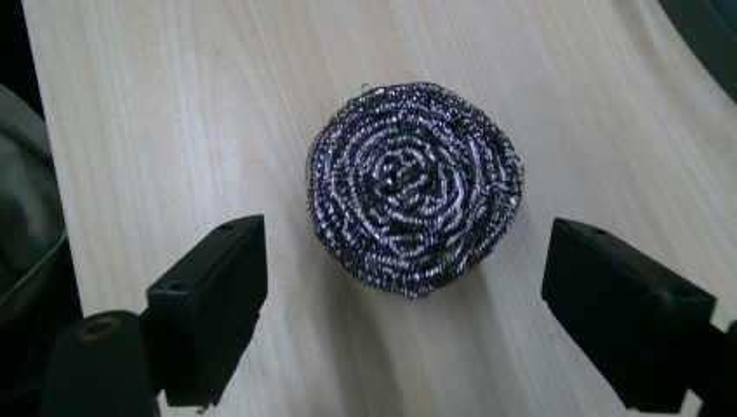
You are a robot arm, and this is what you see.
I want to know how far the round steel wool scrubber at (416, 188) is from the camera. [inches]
About 3.7 in from the camera.
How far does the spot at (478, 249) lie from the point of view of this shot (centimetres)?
Approximately 9.5 cm.
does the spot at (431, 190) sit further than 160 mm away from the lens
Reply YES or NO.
NO
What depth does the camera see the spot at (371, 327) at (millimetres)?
Close to 129 mm.
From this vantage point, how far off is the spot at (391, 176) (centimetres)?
9.4 cm.
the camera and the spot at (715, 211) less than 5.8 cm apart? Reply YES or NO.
NO
